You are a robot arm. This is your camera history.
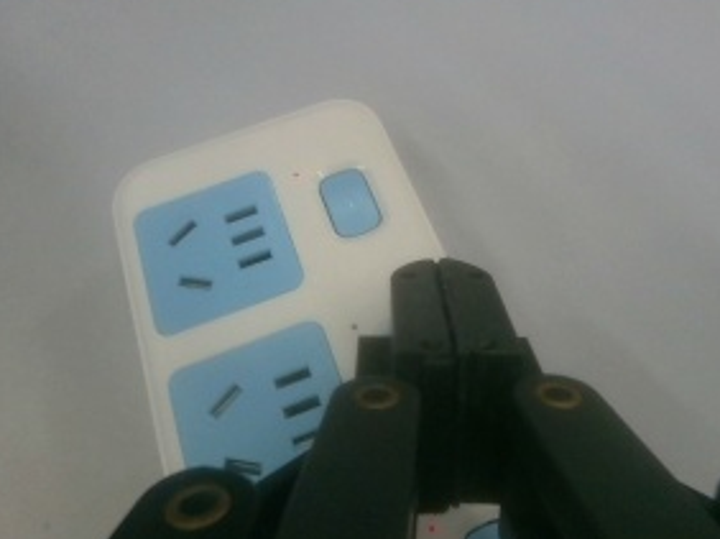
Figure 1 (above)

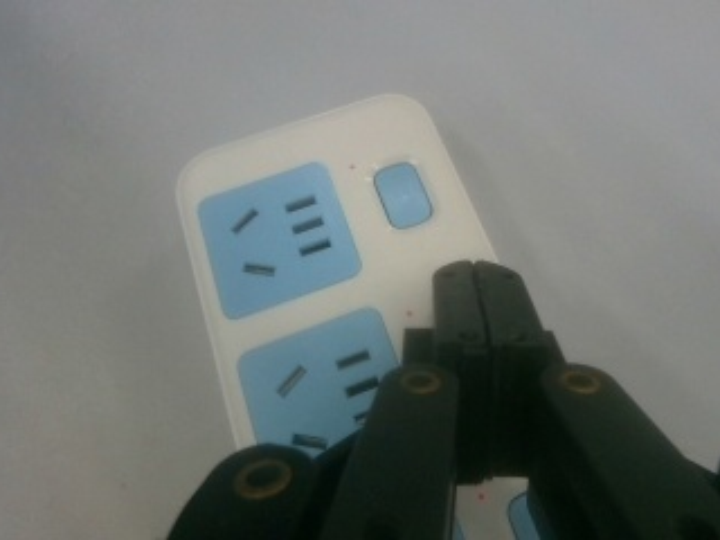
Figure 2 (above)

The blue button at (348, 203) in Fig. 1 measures 0.5 in across.
